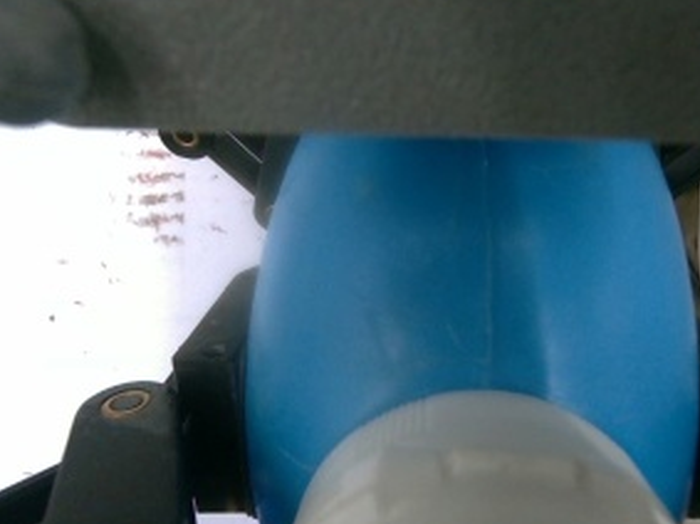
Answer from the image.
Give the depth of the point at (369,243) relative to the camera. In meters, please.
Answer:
Depth: 0.069 m.
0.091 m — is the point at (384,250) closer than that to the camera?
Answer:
yes
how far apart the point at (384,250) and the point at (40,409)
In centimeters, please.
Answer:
I get 31.0 cm.
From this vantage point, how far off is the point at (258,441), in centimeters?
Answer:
Estimated at 7.5 cm.
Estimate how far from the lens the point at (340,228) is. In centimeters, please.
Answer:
Close to 7.1 cm.
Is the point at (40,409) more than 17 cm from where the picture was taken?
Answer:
yes
